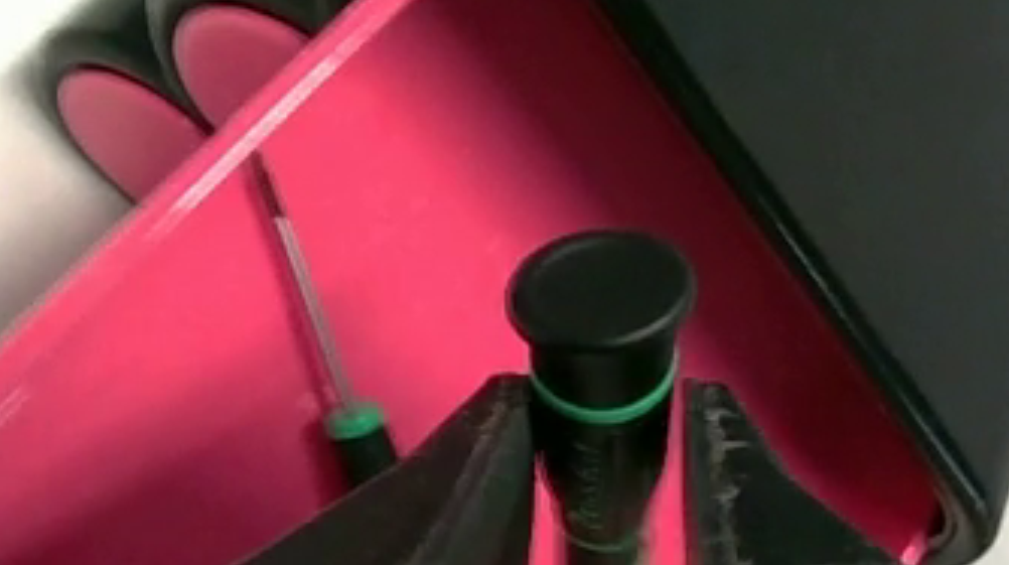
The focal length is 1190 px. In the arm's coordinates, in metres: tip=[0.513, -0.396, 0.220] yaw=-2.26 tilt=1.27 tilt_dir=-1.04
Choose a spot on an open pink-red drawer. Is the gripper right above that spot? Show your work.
Open pink-red drawer: pixel (98, 409)
Spot straight below the gripper: (285, 433)
Gap right in the picture ~ -0.030 m
Gap up in the picture ~ 0.001 m
Picture right, in the arm's axes = (cos(yaw), sin(yaw)) = (cos(-2.26), sin(-2.26)) = (-0.636, -0.772)
Picture up, in the arm's axes = (-sin(yaw), cos(yaw)) = (0.772, -0.636)
Move = gap right * picture right + gap up * picture up = -0.030 * (-0.636, -0.772) + 0.001 * (0.772, -0.636) = (0.020, 0.023) m
Goal = tip + move = (0.513, -0.396) + (0.020, 0.023) = (0.533, -0.373) m
Distance to move = sqrt(0.020**2 + 0.023**2) = 0.030 m
Lined up (within 0.02 m)? 0.030 >= 0.02, so no
